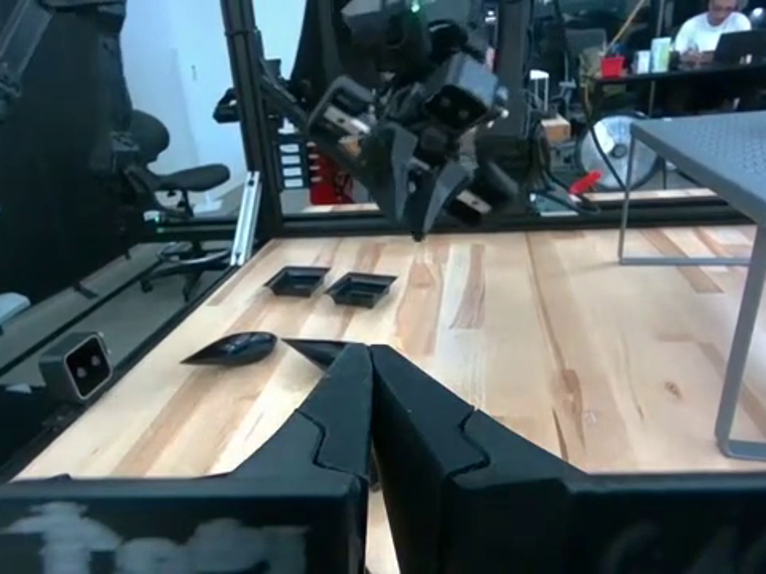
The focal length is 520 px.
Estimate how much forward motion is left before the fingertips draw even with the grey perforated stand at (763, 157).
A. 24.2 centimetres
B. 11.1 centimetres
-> A
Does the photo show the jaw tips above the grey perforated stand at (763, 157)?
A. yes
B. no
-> B
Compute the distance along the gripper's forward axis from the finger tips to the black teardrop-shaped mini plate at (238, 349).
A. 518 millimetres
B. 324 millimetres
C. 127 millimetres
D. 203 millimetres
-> B
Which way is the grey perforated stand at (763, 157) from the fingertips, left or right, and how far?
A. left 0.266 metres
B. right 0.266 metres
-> B
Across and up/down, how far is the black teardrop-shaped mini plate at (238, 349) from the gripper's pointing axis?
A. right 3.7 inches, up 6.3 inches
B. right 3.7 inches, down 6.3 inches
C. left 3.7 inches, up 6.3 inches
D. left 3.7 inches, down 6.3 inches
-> D
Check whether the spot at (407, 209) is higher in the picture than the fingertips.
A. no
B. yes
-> B
